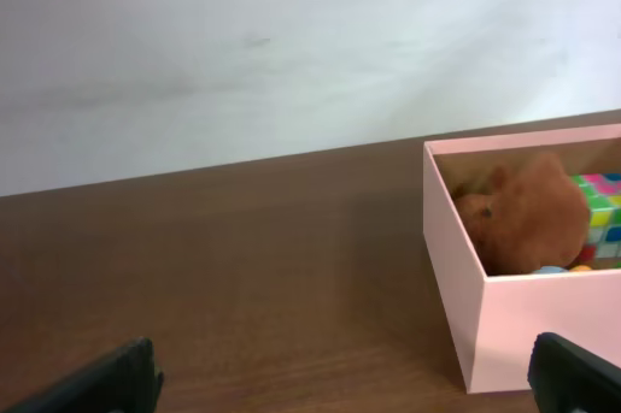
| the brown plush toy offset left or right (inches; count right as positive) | 5.3 |
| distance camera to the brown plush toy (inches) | 11.6 |
